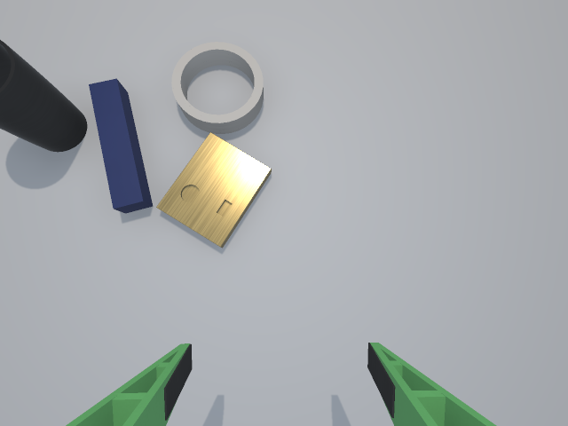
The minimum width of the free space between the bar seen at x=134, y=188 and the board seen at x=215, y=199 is 0.9 cm.
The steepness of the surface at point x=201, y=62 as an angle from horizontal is 90 deg.
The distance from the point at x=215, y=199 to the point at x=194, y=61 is 15.3 cm.
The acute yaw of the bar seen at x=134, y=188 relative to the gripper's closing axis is 74 deg.
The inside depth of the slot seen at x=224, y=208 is 0.4 cm.
